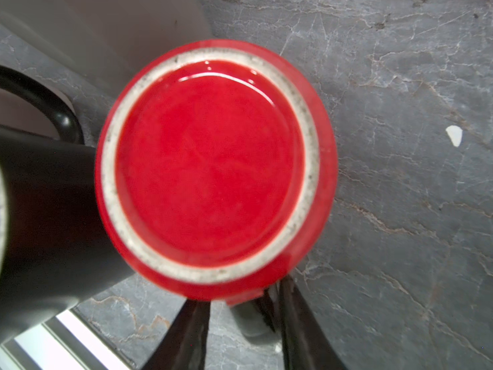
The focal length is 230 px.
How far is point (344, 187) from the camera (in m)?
0.145
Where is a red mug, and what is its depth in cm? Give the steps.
Position in the image: (216, 164)
Opposite edges: (104, 126), (329, 212)
Apparent size = √((329 − 104)² + (212 − 126)²) = 241 px
Physical size ≈ 7.1 cm
Depth = focal length × physical size / apparent size = 230 × 7.1 / 241 = 6.8 cm
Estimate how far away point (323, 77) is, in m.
0.156
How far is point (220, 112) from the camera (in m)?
0.070
